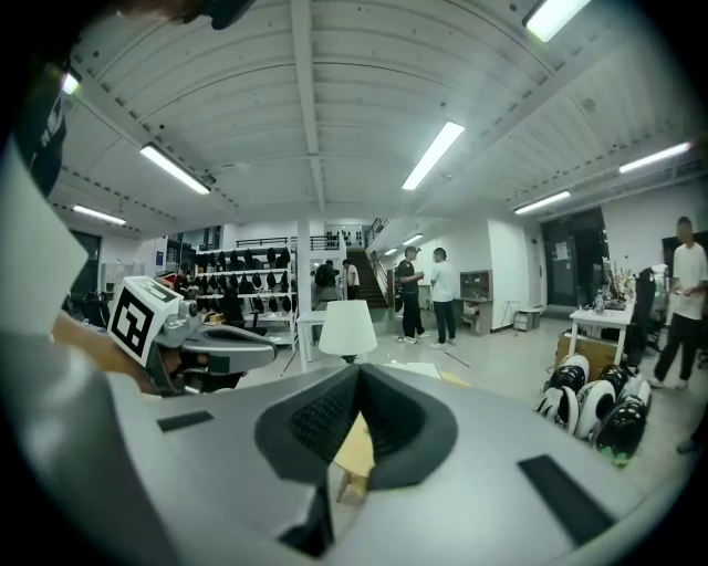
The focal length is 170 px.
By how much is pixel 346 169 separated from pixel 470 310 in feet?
11.707

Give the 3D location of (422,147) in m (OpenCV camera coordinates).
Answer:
(0.821, -1.801, 1.807)

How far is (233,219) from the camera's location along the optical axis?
309.6 centimetres

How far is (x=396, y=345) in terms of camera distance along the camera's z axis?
2.847 meters

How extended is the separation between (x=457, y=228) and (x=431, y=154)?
2.935 meters

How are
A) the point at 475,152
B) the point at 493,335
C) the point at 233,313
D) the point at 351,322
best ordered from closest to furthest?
the point at 351,322, the point at 475,152, the point at 233,313, the point at 493,335

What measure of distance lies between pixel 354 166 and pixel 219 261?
2.905m

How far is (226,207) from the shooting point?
8.812 ft

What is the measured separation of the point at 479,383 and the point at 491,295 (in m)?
2.138

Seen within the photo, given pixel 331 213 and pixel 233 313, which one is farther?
pixel 331 213

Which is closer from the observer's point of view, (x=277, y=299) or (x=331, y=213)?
(x=277, y=299)

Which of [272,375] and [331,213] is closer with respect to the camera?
[272,375]

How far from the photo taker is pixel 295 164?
207.4cm

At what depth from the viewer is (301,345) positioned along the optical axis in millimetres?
1822

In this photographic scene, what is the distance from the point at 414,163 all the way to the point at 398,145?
469mm

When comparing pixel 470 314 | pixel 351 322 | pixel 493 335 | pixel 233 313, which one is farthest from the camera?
pixel 470 314

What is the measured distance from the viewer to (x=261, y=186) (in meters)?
2.472

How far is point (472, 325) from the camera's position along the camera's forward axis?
3.110 m

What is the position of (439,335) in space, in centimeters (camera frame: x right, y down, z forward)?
(135.5, 92.2, 263.8)

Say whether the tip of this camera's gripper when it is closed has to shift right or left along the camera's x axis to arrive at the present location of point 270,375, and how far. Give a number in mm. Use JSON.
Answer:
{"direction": "left", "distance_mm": 1218}

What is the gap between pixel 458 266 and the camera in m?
3.866

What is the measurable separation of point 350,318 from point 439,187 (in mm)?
3063

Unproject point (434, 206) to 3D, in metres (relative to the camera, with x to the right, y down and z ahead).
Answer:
(1.758, -1.814, 3.611)

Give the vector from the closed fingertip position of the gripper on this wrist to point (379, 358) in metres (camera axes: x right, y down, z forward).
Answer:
(0.300, 1.115, 2.286)

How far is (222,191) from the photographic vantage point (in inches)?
92.65

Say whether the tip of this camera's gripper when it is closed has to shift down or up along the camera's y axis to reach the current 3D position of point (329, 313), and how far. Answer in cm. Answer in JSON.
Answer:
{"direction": "down", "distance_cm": 5.9}

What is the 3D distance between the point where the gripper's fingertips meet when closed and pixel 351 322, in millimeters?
450
